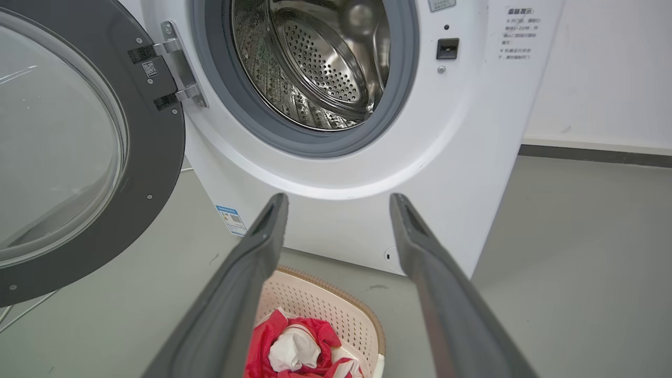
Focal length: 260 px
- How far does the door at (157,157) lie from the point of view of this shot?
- 17.3 inches
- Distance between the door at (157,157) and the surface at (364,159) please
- 13.9 inches
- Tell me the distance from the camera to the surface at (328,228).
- 22.1 inches
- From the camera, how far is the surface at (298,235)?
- 24.3 inches
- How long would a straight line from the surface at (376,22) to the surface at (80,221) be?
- 28.5 inches
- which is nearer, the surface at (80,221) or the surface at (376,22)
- the surface at (80,221)
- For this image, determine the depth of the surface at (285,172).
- 20.3 inches
